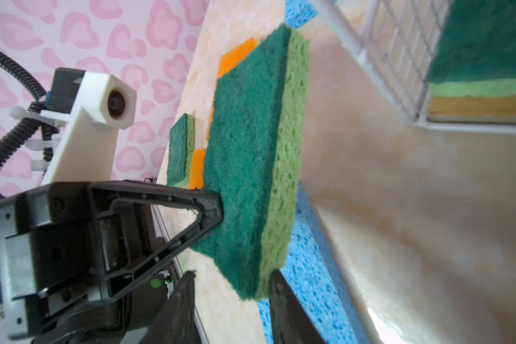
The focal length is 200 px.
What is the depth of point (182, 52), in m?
0.502
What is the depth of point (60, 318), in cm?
10.6
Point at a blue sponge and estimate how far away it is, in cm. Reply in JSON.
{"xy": [311, 273], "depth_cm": 14.2}
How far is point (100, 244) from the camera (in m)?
0.115
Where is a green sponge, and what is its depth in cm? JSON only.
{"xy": [253, 152], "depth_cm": 9.4}
